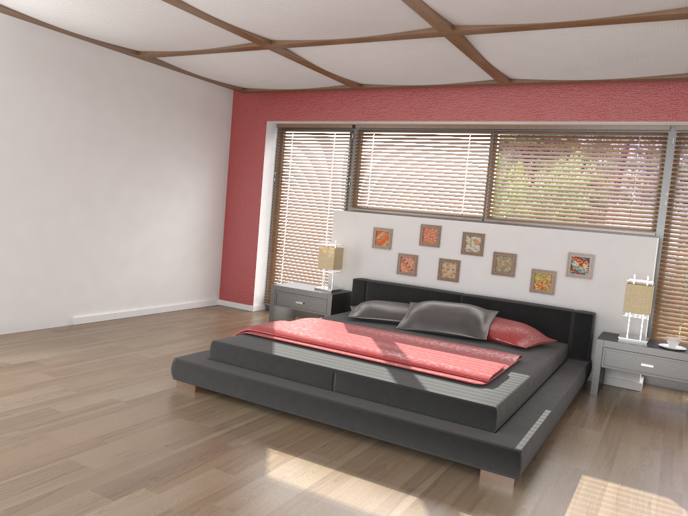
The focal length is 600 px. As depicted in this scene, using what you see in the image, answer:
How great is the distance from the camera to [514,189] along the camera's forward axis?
543 cm

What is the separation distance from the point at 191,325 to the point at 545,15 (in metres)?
4.01

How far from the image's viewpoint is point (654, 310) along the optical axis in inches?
191

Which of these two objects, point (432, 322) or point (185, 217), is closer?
point (432, 322)

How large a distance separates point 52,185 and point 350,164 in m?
2.83

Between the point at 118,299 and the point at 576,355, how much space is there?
4.11 meters

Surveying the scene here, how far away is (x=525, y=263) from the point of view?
5.07 m

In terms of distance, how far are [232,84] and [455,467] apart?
4.55 meters

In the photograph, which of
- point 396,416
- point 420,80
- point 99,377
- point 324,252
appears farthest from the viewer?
point 324,252

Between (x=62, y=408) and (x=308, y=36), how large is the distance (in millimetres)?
2780

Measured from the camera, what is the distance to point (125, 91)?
215 inches

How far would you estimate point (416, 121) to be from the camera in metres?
5.66

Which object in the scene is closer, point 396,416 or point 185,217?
point 396,416

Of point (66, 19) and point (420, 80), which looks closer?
point (66, 19)

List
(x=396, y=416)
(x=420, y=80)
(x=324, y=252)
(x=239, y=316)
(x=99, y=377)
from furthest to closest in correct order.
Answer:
(x=239, y=316)
(x=324, y=252)
(x=420, y=80)
(x=99, y=377)
(x=396, y=416)

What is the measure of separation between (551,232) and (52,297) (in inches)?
167

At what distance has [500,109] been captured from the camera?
524 cm

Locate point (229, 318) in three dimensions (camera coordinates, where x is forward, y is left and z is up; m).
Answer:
(6.15, 1.18, -0.62)

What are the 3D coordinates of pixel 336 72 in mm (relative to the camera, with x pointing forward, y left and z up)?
(5066, 66, 1574)

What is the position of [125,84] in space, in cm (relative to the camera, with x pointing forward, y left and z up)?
(545, 200, 159)

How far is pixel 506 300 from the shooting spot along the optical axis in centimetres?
499

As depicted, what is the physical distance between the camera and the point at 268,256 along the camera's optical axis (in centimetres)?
673

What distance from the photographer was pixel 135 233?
574 cm
